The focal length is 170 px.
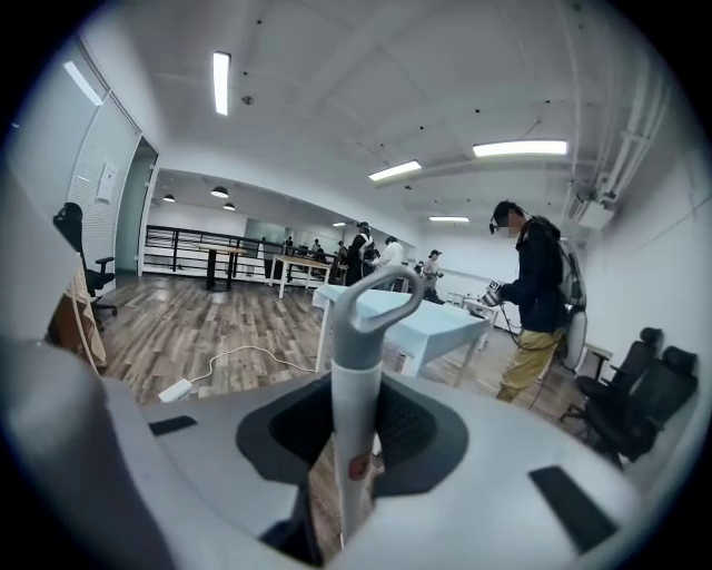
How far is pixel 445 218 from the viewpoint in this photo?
468.5 cm

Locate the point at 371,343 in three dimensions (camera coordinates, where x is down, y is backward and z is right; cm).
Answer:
(2.5, -7.5, 0.6)

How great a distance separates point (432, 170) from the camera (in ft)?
11.069

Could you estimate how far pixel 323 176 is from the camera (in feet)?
12.337

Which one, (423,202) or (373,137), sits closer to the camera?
(373,137)

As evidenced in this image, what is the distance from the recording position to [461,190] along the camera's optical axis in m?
3.693

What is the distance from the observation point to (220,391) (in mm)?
814

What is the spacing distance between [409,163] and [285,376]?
345.4cm

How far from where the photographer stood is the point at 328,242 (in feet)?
20.171

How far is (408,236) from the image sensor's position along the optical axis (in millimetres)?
6295

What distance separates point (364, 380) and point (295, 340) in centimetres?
187.1

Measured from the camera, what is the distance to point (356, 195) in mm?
4474

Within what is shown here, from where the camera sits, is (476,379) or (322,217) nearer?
(476,379)

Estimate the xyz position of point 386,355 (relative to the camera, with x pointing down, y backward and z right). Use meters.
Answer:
(0.786, -1.878, 0.339)

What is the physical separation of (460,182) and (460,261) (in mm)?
2993

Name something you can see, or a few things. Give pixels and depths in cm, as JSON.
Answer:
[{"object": "white broom handle", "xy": [356, 369], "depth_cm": 7.5}]

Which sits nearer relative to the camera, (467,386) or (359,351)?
(359,351)

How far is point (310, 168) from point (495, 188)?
14.822 ft
